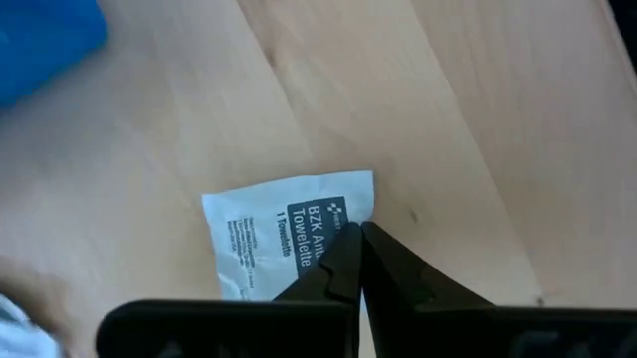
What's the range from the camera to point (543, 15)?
approximately 9.4 centimetres
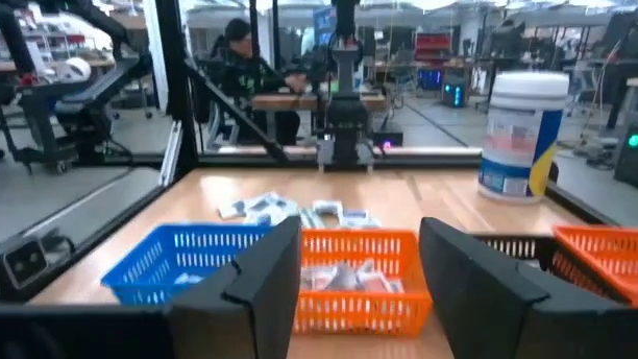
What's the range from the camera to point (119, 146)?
approximately 83.3 centimetres
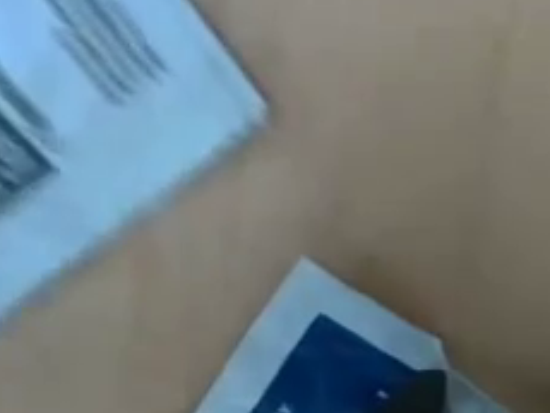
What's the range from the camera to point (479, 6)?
approximately 9.3 centimetres
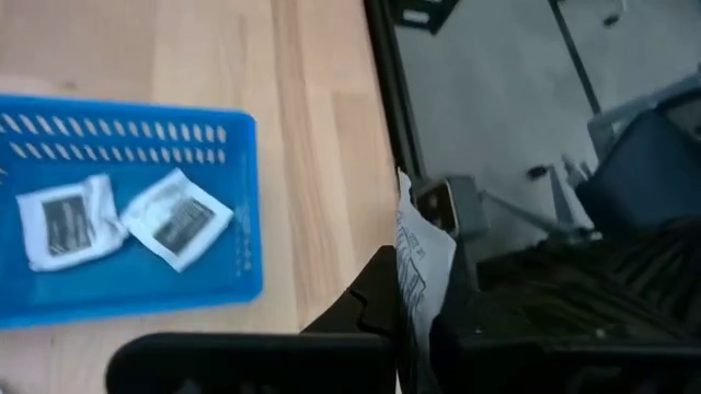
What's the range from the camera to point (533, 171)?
approximately 128.0 centimetres
